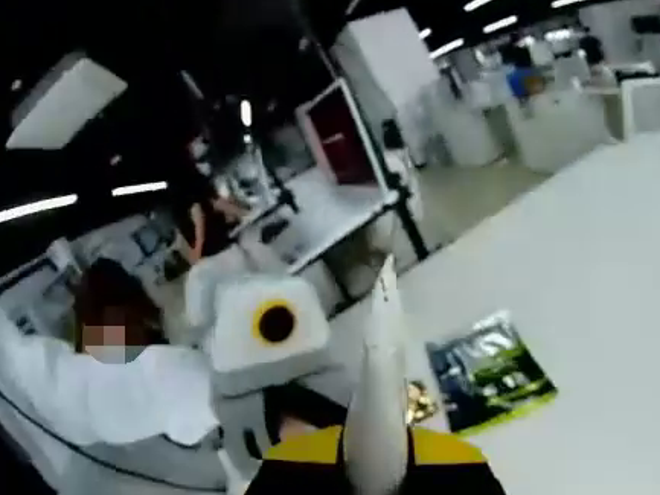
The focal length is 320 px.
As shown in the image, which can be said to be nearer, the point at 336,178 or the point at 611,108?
the point at 336,178

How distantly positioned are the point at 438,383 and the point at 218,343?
0.910 ft

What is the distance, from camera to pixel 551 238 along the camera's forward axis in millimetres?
462

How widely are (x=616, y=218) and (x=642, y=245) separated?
0.348 ft

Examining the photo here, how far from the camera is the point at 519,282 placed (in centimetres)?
41.5

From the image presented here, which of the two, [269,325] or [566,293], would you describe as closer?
[269,325]

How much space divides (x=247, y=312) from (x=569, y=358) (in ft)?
1.058

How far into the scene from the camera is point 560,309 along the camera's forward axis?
326 millimetres

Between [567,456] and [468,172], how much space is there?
365.7 centimetres

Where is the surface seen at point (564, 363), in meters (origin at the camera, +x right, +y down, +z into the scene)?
(0.246, 0.120, 0.260)

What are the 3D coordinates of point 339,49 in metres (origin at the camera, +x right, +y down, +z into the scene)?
(0.022, -2.898, 4.088)

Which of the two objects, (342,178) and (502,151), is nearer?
(342,178)

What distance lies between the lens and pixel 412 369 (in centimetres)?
38.2

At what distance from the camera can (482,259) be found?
520 mm

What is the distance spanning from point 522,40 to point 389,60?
5.885ft

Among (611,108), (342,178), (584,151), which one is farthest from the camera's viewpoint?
(584,151)

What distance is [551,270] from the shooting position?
39.7 cm

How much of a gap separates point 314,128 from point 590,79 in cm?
248.7

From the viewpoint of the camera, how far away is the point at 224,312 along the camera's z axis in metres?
0.167

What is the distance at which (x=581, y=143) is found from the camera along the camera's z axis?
1847 millimetres

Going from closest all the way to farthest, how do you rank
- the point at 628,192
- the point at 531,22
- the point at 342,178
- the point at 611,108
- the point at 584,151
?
1. the point at 628,192
2. the point at 342,178
3. the point at 611,108
4. the point at 584,151
5. the point at 531,22

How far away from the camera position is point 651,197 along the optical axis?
1.254 feet

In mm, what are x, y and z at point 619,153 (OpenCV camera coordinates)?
(772, -295, 595)
